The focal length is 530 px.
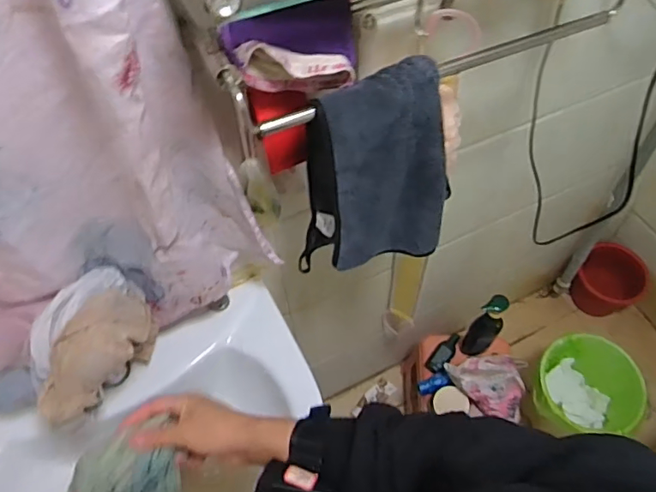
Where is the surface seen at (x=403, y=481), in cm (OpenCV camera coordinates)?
(6.8, 21.1, 46.9)

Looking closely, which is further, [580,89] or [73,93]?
[580,89]

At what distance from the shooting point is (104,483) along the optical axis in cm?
54.9

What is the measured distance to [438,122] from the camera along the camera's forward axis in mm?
568

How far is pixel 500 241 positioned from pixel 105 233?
1078 millimetres

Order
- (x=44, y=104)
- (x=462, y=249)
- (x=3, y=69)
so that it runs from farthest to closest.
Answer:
(x=462, y=249), (x=44, y=104), (x=3, y=69)

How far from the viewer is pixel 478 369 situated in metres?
1.181

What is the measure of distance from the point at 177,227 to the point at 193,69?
17.9 cm

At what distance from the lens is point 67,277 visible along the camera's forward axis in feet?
2.217

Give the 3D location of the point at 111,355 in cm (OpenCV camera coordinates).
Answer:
(-25.4, 12.9, 63.9)

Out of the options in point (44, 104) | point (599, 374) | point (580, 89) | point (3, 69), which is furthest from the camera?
point (599, 374)

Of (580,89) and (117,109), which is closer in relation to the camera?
(117,109)

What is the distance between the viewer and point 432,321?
65.40 inches

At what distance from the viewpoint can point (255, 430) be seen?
1.761 feet

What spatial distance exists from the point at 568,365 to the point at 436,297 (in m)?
0.434

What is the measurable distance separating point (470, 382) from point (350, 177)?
30.93 inches

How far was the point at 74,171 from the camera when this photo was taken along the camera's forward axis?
0.591 metres

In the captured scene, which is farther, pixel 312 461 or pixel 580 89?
pixel 580 89

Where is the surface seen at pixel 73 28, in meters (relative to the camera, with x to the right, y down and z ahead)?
(-0.195, -0.167, 0.420)

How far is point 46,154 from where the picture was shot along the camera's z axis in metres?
0.559

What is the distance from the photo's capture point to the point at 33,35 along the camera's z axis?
18.35 inches

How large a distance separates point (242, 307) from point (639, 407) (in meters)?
0.986

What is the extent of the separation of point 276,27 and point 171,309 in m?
0.422
